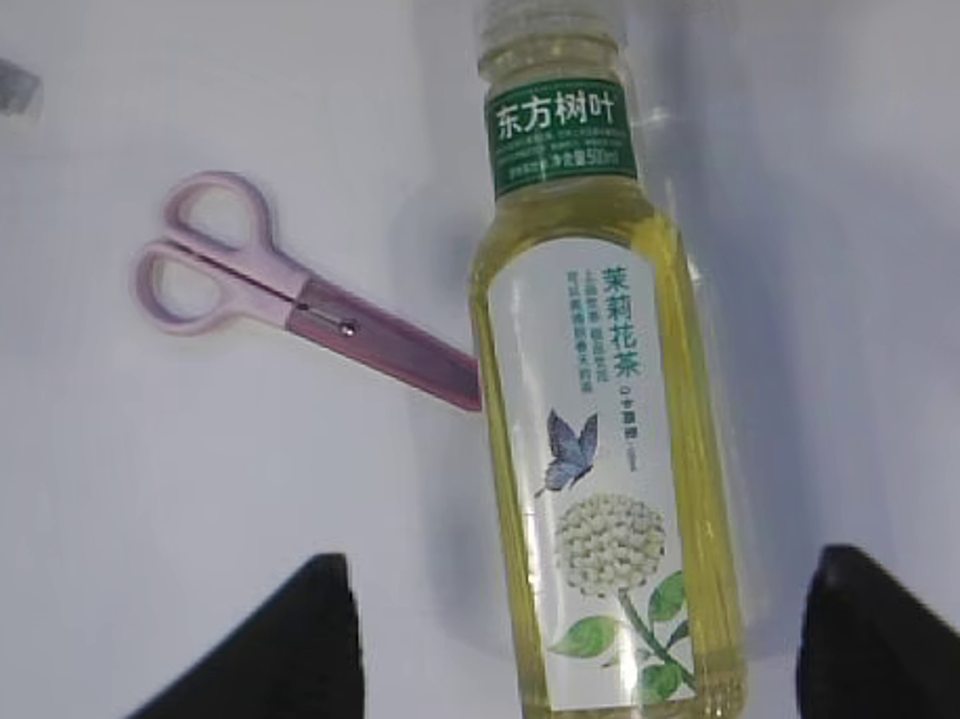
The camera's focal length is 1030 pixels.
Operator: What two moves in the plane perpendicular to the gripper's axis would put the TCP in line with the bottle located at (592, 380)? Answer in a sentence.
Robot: The alignment correction needed for the bottle located at (592, 380) in the gripper frame is 0.007 metres right and 0.038 metres down.
